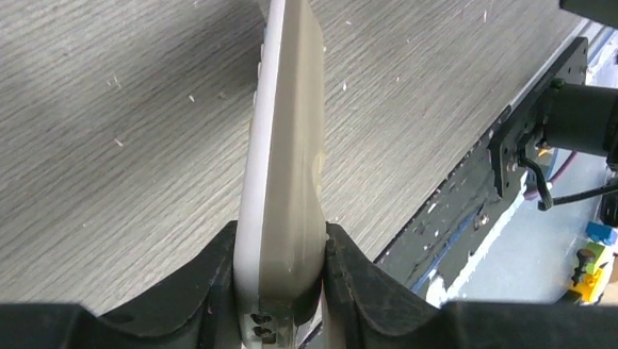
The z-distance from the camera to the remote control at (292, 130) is 129 mm.
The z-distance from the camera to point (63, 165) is 155 mm.
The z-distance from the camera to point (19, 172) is 146 mm.
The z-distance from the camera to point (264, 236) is 105 mm.
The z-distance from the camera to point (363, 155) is 280 mm.
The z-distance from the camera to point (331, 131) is 254 mm.
